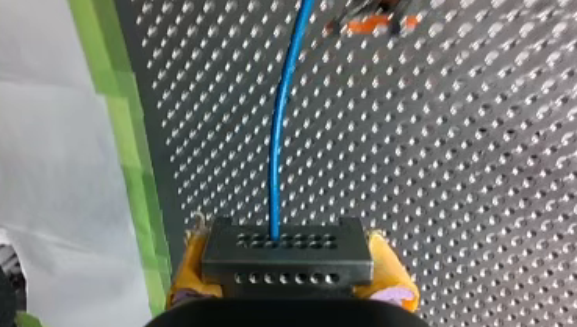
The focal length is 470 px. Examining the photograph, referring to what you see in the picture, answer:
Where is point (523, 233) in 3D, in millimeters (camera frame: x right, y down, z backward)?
(200, 60, -406)

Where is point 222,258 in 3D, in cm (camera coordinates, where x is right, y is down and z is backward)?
(-1.6, 2.3, -11.1)

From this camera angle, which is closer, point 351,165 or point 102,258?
point 351,165

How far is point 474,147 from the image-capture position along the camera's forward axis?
1.255 feet

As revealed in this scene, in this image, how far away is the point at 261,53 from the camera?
405 millimetres

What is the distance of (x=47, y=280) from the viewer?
696 mm

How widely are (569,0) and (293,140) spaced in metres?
0.229

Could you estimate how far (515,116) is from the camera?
0.361m

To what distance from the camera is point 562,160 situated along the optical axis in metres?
0.370

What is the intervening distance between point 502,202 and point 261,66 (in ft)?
0.764

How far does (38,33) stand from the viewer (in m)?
0.466

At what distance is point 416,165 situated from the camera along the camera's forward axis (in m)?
0.405

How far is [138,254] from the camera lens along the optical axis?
0.588 meters

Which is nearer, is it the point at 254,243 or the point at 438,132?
the point at 254,243

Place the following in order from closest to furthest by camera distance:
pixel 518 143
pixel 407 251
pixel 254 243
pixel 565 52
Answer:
pixel 254 243 → pixel 565 52 → pixel 518 143 → pixel 407 251

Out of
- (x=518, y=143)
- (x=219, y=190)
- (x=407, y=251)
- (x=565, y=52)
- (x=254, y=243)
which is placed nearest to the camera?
(x=254, y=243)

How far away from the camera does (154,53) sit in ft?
1.427

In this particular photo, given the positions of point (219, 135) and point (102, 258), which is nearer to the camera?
point (219, 135)

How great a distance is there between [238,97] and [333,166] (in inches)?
4.23

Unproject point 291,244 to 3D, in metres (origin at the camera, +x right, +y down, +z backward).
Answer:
(0.001, 0.020, -0.117)

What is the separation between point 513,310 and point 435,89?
0.233m

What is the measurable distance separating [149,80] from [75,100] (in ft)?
0.336

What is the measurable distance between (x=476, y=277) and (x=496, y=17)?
237 mm
